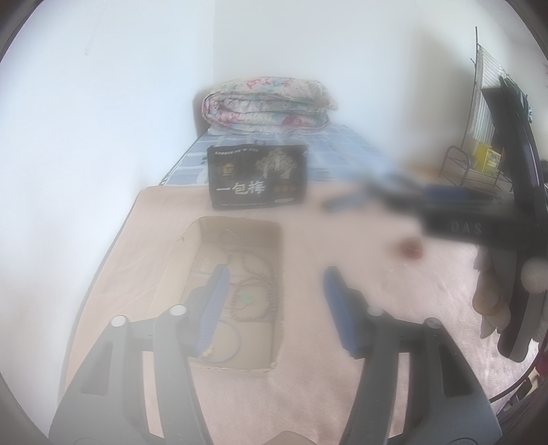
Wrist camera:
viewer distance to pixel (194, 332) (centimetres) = 7.1
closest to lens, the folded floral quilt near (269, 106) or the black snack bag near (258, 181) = black snack bag
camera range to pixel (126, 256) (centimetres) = 35.8
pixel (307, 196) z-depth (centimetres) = 56.6
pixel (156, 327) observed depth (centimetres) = 6.7
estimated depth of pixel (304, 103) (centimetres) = 101.1
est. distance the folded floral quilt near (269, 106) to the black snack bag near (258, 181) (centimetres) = 72.9
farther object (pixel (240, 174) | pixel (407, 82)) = pixel (407, 82)
